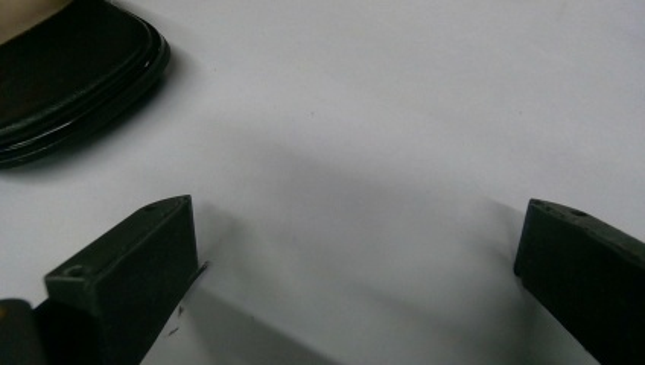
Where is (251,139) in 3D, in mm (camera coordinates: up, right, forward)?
(16, -26, 122)

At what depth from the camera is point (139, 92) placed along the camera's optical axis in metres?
0.116

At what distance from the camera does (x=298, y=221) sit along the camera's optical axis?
0.354 ft

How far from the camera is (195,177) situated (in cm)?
11.5

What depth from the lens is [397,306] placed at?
9.6 centimetres

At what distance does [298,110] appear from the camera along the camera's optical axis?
0.128 m

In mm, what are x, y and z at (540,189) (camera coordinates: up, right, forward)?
(-2, 74, 112)

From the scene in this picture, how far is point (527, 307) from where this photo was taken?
0.095m

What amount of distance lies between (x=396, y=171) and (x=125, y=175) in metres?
0.095

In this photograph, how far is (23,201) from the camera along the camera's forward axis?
4.40 inches

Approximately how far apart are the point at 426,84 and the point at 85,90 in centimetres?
12.2

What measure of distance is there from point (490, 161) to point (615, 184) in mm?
41

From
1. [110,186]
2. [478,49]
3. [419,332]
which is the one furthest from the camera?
[478,49]

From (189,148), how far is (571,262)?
11.7 cm

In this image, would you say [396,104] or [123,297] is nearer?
[123,297]

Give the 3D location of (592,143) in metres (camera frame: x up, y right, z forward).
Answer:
(0.014, 0.098, 0.119)

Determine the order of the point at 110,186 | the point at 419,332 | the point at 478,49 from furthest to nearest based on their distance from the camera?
the point at 478,49 → the point at 110,186 → the point at 419,332

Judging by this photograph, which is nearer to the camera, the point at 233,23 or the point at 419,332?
the point at 419,332

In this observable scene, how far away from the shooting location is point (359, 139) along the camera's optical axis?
122 mm

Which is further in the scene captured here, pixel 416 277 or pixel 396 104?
pixel 396 104

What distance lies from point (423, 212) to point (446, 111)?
0.043 metres

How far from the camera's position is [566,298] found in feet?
0.230

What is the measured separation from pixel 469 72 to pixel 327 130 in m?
0.065
